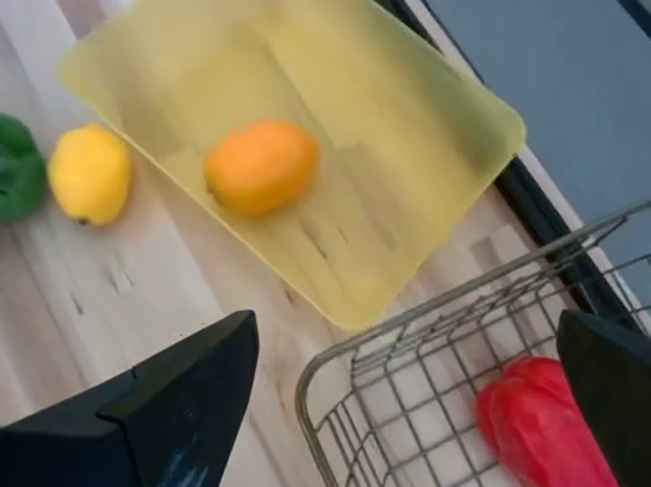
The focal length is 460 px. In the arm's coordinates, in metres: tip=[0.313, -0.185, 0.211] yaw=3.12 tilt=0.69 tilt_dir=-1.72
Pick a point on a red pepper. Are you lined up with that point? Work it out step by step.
Red pepper: at (536, 434)
Spot straight below the gripper: (351, 383)
Offset right in the image ≈ 0.097 m
Offset up in the image ≈ -0.030 m
Image right, in the arm's axes = (cos(yaw), sin(yaw)) = (cos(3.12), sin(3.12)) = (-1.000, 0.022)
Image up, in the arm's axes = (-sin(yaw), cos(yaw)) = (-0.022, -1.000)
Move = offset right × image right + offset up × image up = 0.097 × (-1.000, 0.022) + (-0.030) × (-0.022, -1.000) = (-0.096, 0.032) m
New position = tip + move = (0.313, -0.185) + (-0.096, 0.032) = (0.217, -0.153) m
Length of the move = √((-0.096)² + 0.032²) = 0.101 m
Lined up (within 0.02 m)? 0.101 ≥ 0.02, so no
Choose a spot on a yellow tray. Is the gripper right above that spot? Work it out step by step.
Yellow tray: at (195, 67)
Spot straight below the gripper: (351, 383)
Offset right in the image ≈ -0.130 m
Offset up in the image ≈ 0.243 m
Image right, in the arm's axes = (cos(yaw), sin(yaw)) = (cos(3.12), sin(3.12)) = (-1.000, 0.022)
Image up, in the arm's axes = (-sin(yaw), cos(yaw)) = (-0.022, -1.000)
Move = offset right × image right + offset up × image up = -0.130 × (-1.000, 0.022) + 0.243 × (-0.022, -1.000) = (0.125, -0.246) m
New position = tip + move = (0.313, -0.185) + (0.125, -0.246) = (0.438, -0.431) m
Length of the move = √(0.125² + (-0.246)²) = 0.276 m
Lined up (within 0.02 m)? 0.276 ≥ 0.02, so no
